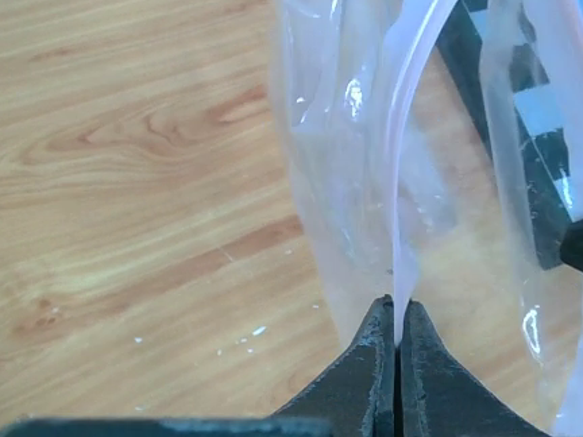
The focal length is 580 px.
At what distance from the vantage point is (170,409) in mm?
353

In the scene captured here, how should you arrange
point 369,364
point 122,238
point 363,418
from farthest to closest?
point 122,238 > point 369,364 > point 363,418

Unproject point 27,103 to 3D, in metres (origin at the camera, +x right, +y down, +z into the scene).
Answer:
(-0.168, -0.074, 0.420)

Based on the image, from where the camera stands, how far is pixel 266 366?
1.190ft

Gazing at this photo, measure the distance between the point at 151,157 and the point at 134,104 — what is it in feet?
0.135

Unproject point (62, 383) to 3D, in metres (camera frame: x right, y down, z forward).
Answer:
(-0.128, 0.095, 0.357)

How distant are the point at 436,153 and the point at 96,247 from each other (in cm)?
23.5

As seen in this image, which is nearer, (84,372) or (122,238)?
(84,372)

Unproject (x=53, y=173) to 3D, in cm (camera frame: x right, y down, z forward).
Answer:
(-14.7, -2.8, 40.3)

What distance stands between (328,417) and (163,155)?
0.350m

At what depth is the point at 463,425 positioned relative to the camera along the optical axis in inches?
2.83

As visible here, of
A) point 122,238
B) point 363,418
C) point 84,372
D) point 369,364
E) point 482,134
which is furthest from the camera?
point 482,134

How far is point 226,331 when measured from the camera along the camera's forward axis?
370 millimetres

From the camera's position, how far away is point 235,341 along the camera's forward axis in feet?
1.207

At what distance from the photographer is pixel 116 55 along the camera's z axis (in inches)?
17.17

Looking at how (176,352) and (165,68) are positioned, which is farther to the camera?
(165,68)

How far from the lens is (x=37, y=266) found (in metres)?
0.382

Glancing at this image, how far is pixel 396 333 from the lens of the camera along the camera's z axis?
0.118 m

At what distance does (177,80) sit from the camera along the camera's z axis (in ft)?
1.416

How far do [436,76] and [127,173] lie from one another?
0.233 metres

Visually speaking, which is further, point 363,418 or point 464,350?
point 464,350

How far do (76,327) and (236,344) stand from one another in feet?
0.304

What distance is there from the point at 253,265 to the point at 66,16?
0.221m
